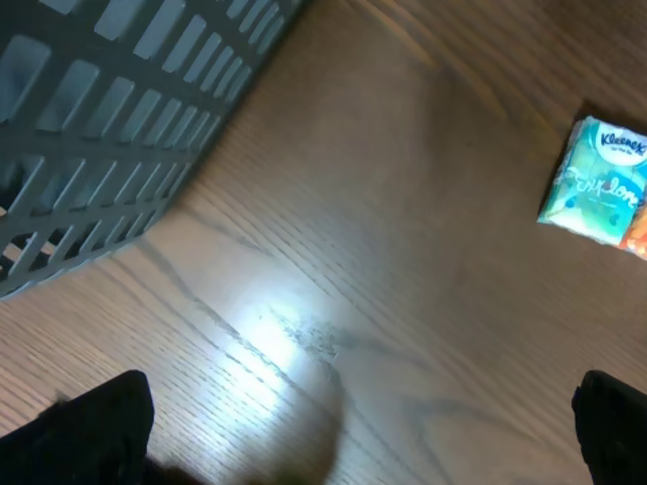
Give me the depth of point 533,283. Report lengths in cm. That's 31.1 centimetres.
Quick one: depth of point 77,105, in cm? Approximately 15.3 centimetres.
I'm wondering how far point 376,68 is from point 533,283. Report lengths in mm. 195 millimetres
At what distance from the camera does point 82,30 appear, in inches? It's about 5.2 inches away.
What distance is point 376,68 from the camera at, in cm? 31.3 centimetres, roughly.
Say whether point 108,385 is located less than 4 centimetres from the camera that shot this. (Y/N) N
